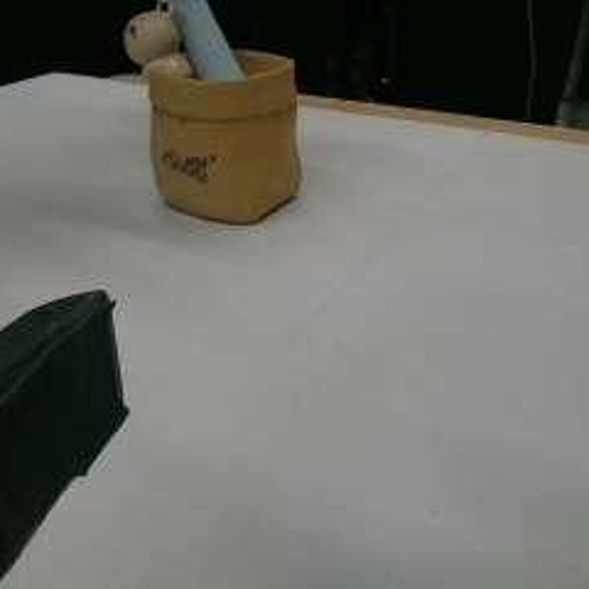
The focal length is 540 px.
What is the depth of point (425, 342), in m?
0.211
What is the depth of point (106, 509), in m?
0.153
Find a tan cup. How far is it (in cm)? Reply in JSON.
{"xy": [227, 155], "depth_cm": 27.2}
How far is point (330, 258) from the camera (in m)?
0.263
